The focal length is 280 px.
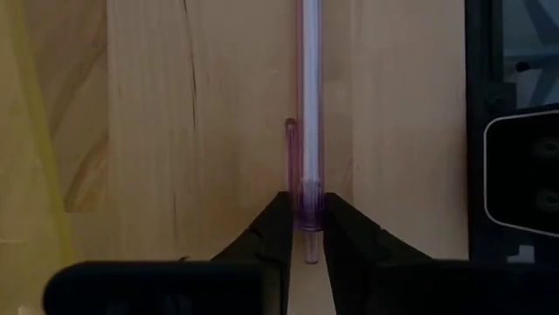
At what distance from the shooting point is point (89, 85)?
77mm

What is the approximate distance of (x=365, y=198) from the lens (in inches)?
3.65

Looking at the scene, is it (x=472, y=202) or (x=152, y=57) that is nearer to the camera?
(x=152, y=57)

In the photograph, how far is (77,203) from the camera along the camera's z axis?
7.4cm

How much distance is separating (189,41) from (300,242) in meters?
0.067

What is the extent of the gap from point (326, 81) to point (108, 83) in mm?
62

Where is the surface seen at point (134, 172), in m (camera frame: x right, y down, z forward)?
(-0.040, 0.003, 0.076)

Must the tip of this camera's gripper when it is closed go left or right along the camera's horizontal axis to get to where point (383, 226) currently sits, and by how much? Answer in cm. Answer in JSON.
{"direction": "right", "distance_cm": 2.4}

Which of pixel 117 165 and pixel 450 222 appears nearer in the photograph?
pixel 117 165

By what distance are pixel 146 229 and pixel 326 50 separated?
0.073m

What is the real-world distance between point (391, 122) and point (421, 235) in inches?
1.60

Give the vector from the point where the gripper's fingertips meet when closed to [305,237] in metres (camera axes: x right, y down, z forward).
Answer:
(-0.003, 0.004, -0.024)

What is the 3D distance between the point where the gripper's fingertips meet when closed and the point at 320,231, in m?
0.021

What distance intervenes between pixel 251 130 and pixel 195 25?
0.034 m

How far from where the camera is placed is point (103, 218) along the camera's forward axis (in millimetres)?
75

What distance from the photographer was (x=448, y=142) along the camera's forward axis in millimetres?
97

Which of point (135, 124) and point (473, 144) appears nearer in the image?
point (135, 124)

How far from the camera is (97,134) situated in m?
0.076

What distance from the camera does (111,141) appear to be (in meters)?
0.076

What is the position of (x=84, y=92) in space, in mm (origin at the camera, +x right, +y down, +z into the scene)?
(-54, -19, 77)

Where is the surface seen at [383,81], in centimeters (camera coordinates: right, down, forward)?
(3.3, -2.6, 9.2)

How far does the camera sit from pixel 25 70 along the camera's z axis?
2.92 inches

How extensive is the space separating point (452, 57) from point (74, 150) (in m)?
0.120

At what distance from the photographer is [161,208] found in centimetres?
7.8
